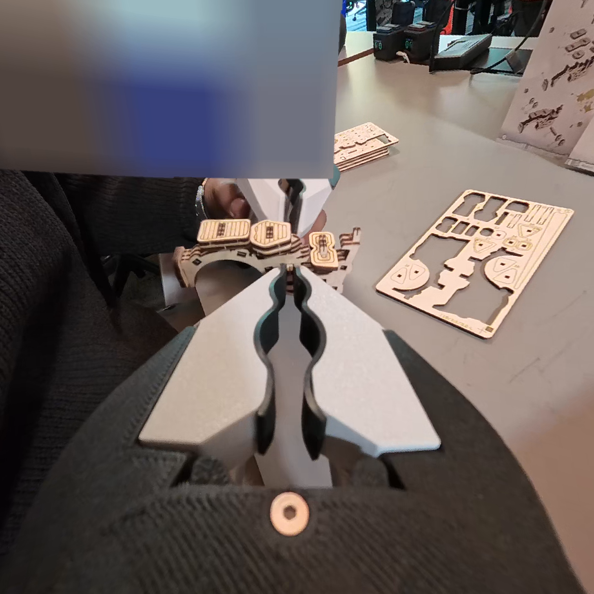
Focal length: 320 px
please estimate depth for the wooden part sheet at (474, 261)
Approximately 0.267 m.
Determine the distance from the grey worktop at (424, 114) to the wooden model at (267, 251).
Approximately 0.478 m.
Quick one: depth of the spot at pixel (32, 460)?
Approximately 0.185 m.
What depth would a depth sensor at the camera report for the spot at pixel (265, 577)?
Approximately 0.044 m.
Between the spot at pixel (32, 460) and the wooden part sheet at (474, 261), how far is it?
Approximately 0.340 m.
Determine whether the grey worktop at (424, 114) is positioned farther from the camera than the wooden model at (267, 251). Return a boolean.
True
